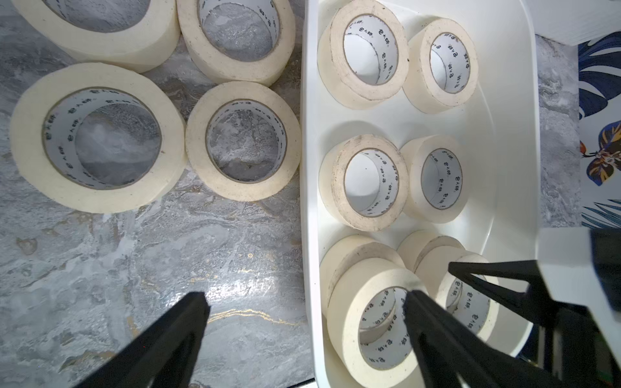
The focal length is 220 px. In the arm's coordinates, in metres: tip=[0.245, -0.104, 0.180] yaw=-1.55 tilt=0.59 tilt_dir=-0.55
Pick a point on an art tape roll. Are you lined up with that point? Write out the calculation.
Art tape roll: pixel (72, 92)
Where the gripper would land: (256, 231)
Gap right in the image ≈ -0.151 m
Gap up in the image ≈ 0.120 m
Image right, in the arm's axes = (cos(yaw), sin(yaw)) = (cos(-1.55), sin(-1.55)) = (0.021, -1.000)
Image up, in the arm's axes = (-sin(yaw), cos(yaw)) = (1.000, 0.021)
Move = gap right × image right + gap up × image up = -0.151 × (0.021, -1.000) + 0.120 × (1.000, 0.021) = (0.117, 0.154) m
Goal = tip + move = (0.245, -0.104) + (0.117, 0.154) = (0.362, 0.050) m
Length of the move = √(0.117² + 0.154²) = 0.193 m
Lined up (within 0.02 m)? 0.193 ≥ 0.02, so no
